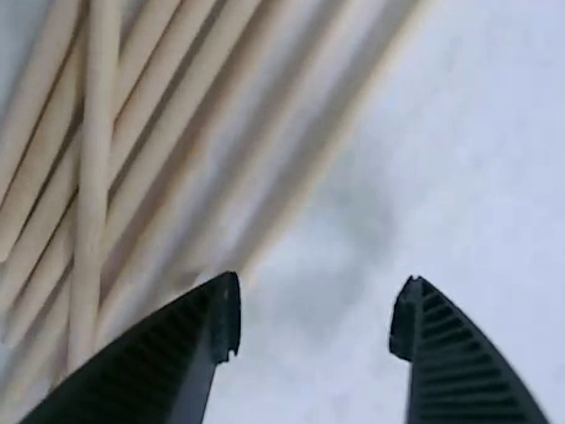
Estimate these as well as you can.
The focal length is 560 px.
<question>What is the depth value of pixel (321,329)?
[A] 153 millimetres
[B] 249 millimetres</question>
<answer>A</answer>
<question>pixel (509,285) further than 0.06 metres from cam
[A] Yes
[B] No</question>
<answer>A</answer>
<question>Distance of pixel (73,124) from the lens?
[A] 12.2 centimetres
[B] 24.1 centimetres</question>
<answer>A</answer>
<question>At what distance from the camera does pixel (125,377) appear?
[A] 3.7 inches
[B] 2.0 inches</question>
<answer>A</answer>
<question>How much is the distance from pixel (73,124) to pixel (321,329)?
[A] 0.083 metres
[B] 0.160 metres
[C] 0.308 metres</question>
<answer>A</answer>
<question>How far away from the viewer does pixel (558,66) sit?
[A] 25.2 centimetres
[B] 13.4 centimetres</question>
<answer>B</answer>
